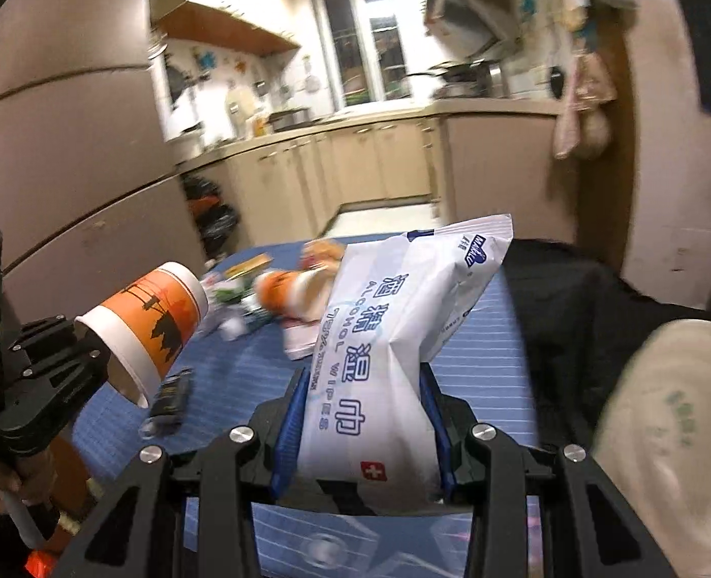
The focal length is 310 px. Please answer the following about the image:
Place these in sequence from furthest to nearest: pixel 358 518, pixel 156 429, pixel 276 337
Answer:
pixel 276 337 > pixel 156 429 > pixel 358 518

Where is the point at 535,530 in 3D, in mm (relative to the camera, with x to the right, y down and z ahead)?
(104, 140, 116)

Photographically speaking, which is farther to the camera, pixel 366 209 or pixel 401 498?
pixel 366 209

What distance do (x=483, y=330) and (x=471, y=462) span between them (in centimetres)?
28.5

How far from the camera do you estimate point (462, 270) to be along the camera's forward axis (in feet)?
0.344

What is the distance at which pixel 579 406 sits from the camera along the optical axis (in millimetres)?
608

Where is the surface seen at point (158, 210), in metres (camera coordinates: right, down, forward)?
(-0.509, -0.207, 0.671)

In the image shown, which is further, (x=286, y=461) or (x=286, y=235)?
(x=286, y=235)

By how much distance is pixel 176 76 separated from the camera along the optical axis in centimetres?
120.1

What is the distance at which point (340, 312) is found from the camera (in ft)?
0.359

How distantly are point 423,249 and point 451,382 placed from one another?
0.203m

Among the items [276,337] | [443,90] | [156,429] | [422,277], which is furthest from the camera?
[443,90]

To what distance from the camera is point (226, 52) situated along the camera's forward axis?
172.1 centimetres

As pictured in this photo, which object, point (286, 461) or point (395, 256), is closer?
point (286, 461)

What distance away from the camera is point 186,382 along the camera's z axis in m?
0.322

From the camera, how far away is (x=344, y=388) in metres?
0.088

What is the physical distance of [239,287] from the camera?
0.387 metres

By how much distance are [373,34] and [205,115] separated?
184.3 centimetres

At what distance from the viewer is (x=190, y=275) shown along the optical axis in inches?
7.85

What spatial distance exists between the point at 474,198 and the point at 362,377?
106.6cm

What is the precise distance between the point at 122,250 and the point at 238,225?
0.683m

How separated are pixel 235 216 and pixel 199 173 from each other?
0.254 m

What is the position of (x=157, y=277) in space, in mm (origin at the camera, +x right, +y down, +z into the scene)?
(-134, -9, 180)
